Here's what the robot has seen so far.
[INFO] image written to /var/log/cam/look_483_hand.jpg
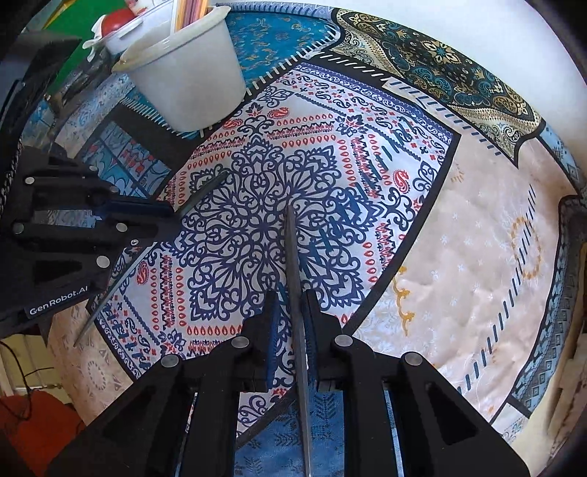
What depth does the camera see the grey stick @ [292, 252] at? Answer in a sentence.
Along the camera's viewing axis, the grey stick @ [292, 252] is 133 millimetres out.
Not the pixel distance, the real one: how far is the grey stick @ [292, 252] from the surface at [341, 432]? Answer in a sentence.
The actual distance between the grey stick @ [292, 252] and the surface at [341, 432] is close to 123 millimetres.
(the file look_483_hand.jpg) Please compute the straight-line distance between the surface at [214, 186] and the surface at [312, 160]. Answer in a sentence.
The surface at [214, 186] and the surface at [312, 160] are 73 millimetres apart.
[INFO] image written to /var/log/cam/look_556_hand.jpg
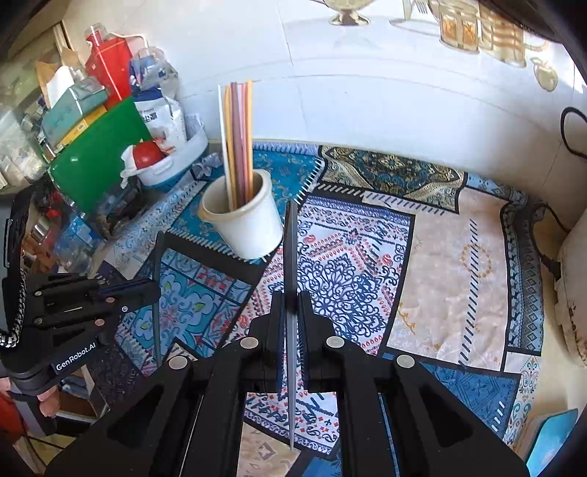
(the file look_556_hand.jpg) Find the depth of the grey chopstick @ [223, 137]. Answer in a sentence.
The estimated depth of the grey chopstick @ [223, 137] from the camera is 270 millimetres.
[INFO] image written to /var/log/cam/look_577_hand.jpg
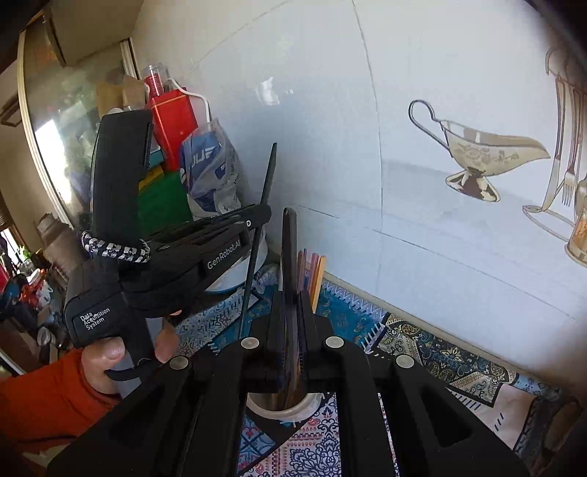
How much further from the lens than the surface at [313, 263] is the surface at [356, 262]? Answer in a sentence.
The surface at [356, 262] is farther from the camera than the surface at [313, 263] by 102 millimetres.
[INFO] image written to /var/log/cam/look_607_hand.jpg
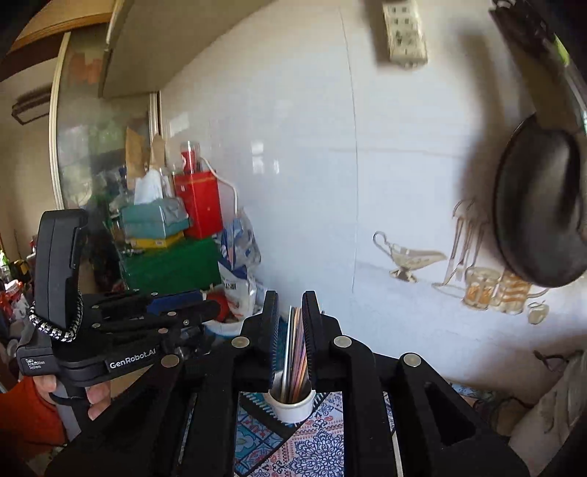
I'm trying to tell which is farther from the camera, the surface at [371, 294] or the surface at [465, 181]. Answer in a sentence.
Comparing the surface at [371, 294] with the surface at [465, 181], the object at greater depth is the surface at [371, 294].
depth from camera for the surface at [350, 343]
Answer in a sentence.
The camera depth at the surface at [350, 343] is 76 millimetres.
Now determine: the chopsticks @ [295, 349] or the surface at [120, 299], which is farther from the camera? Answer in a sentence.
As for the chopsticks @ [295, 349] and the surface at [120, 299], the farther away is the chopsticks @ [295, 349].
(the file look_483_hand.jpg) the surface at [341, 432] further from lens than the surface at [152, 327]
No.
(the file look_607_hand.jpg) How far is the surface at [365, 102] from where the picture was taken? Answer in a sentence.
Relative to the camera, the surface at [365, 102] sits at a depth of 303 millimetres.
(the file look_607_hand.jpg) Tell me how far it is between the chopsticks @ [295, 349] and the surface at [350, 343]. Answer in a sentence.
Measured point to point, the chopsticks @ [295, 349] and the surface at [350, 343] are 359 millimetres apart.
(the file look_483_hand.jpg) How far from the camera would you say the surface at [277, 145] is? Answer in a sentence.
The camera sees the surface at [277, 145] at a depth of 158 millimetres.
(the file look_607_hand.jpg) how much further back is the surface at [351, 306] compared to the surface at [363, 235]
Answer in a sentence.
The front-to-back separation from the surface at [363, 235] back to the surface at [351, 306] is 71 millimetres.
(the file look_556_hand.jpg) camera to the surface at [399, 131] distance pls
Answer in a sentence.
The surface at [399, 131] lies at roughly 287 millimetres from the camera.
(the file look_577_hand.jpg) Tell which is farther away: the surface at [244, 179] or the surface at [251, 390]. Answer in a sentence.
Between the surface at [244, 179] and the surface at [251, 390], the one lying at greater depth is the surface at [244, 179].
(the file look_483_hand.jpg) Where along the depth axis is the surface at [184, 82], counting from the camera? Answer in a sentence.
The surface at [184, 82] appears at a camera distance of 120 millimetres.
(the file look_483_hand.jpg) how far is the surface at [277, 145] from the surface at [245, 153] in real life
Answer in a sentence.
The distance from the surface at [245, 153] to the surface at [277, 145] is 25 millimetres.
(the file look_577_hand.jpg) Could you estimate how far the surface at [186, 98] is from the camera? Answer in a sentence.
The estimated depth of the surface at [186, 98] from the camera is 408 millimetres.
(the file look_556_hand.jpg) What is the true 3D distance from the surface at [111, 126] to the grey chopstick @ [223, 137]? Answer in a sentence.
distance from the surface at [111, 126] to the grey chopstick @ [223, 137] is roughly 381 millimetres
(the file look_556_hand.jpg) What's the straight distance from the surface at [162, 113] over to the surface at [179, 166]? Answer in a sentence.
The segment joining the surface at [162, 113] and the surface at [179, 166] has a length of 117 millimetres.
